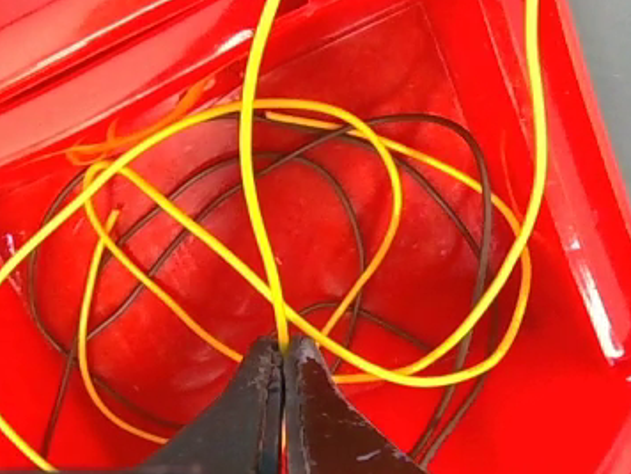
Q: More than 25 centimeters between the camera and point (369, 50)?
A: No
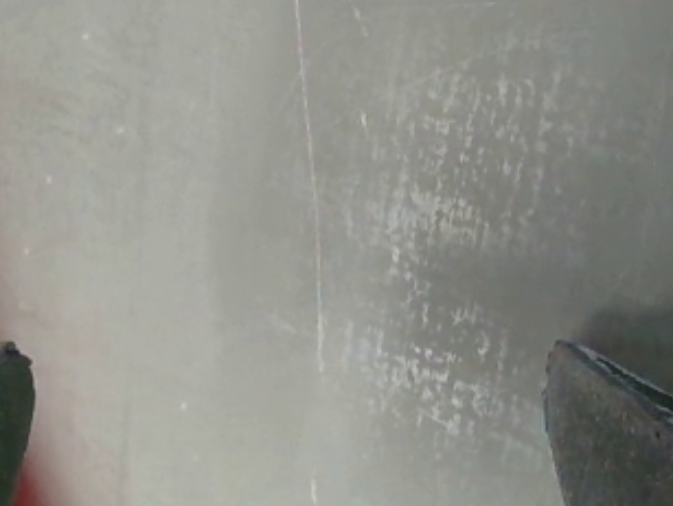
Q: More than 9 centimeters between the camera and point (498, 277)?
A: Yes
